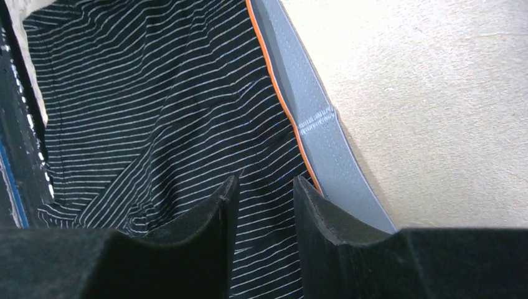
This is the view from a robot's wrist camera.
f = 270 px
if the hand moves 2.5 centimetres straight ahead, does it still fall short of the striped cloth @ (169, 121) Yes
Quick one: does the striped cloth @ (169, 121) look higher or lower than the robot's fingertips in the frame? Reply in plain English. The striped cloth @ (169, 121) is higher in the frame.
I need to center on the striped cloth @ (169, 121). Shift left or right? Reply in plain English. Going by the photo, left.
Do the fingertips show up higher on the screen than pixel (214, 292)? Yes.
